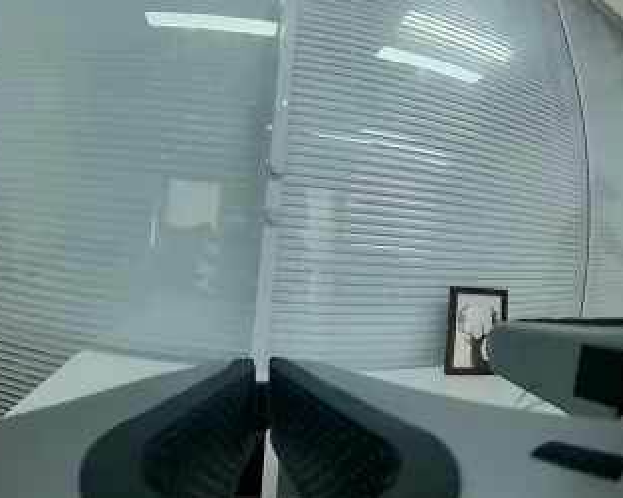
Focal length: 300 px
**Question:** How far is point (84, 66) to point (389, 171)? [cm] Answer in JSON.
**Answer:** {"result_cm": 74.1}

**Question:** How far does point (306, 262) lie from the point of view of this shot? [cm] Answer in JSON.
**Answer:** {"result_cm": 63.9}

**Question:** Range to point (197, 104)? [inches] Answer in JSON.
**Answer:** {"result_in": 21.5}

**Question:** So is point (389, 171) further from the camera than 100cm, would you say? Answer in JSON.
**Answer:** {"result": false}

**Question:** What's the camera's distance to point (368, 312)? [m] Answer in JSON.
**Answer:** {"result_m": 0.687}

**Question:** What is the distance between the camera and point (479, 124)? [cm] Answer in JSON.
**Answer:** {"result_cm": 74.0}

